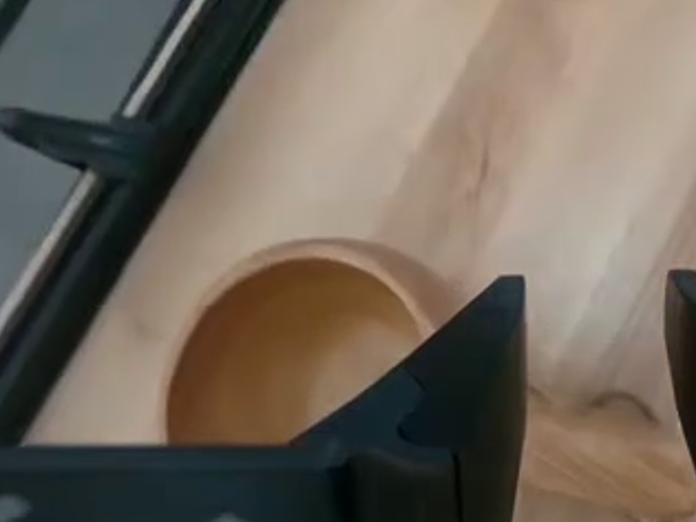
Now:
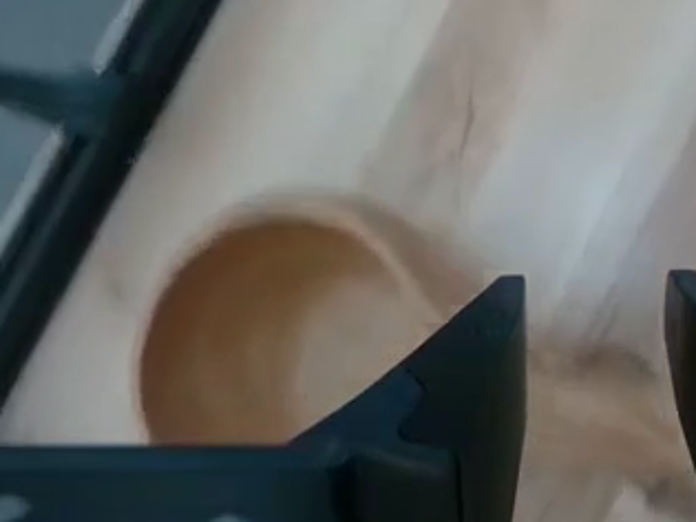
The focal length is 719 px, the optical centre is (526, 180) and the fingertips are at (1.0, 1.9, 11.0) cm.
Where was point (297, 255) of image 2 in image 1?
[320, 292]
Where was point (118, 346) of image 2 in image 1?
[144, 378]
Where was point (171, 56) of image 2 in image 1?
[202, 105]
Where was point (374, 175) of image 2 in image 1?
[392, 223]
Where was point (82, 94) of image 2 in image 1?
[114, 139]
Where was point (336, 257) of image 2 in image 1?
[357, 296]
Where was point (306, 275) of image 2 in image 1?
[328, 312]
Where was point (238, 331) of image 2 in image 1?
[262, 366]
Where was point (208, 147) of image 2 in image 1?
[233, 190]
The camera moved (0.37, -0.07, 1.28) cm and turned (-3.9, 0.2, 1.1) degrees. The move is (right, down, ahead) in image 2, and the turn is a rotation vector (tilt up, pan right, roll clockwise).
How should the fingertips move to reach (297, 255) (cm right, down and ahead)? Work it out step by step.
In image 1: (320, 292)
Lens distortion: small
Corrected for the turn = (320, 292) rotated by (3.9, -0.2, -1.1) degrees = (321, 246)
Shift in x = 321 − 297 = 24 px
Pixels from centre = 321 − 526 = -205 px
Depth = (focal length × move right − pixels from centre × move ahead) ÷ shift = (719 × 0.37 − (-205) × 1.28) ÷ 24 = (266.03 − (-262.4)) ÷ 24 = 528.43 ÷ 24 = 22.0 cm
Right of the camera = (x − centre x) × depth ÷ focal length = (297 − 526) × 22.0 ÷ 719 = -7.0 cm
Down from the camera = (y − centre y) × depth ÷ focal length = (255 − 180) × 22.0 ÷ 719 = 2.3 cm
Offset = (right, down, depth) − fingertips = (-7.0, 2.3, 22.0) − (1.0, 1.9, 11.0) = (-8.0, 0.4, 11.0) cm
Between the fingers? no
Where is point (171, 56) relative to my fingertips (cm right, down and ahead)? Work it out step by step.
In image 1: (202, 105)
Lens distortion: small
Corrected for the turn = (202, 105) rotated by (3.9, -0.2, -1.1) degrees = (194, 61)
Shift in x = 194 − 171 = 23 px
Pixels from centre = 194 − 526 = -332 px
Depth = (focal length × move right − pixels from centre × move ahead) ÷ shift = (719 × 0.37 − (-332) × 1.28) ÷ 23 = (266.03 − (-424.96)) ÷ 23 = 690.99 ÷ 23 = 30.0 cm
Right of the camera ≈ -15.0 cm
Down from the camera ≈ -5.2 cm
Offset = (right, down, depth) − fingertips = (-15.0, -5.2, 30.0) − (1.0, 1.9, 11.0) = (-16.0, -7.1, 19.0) cm
Between the fingers? no
